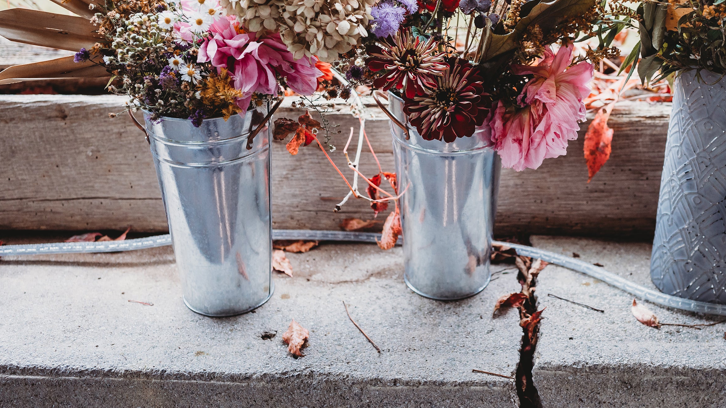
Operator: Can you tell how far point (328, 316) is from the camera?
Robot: 94 cm
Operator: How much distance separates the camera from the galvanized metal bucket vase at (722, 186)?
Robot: 88 cm
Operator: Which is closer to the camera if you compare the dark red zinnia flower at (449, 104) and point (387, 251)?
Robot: the dark red zinnia flower at (449, 104)
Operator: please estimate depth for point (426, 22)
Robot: 83 cm
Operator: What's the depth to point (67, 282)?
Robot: 100 cm
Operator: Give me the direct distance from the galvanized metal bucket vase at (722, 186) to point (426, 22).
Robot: 36 cm
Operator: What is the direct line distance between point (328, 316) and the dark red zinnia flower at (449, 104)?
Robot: 31 cm
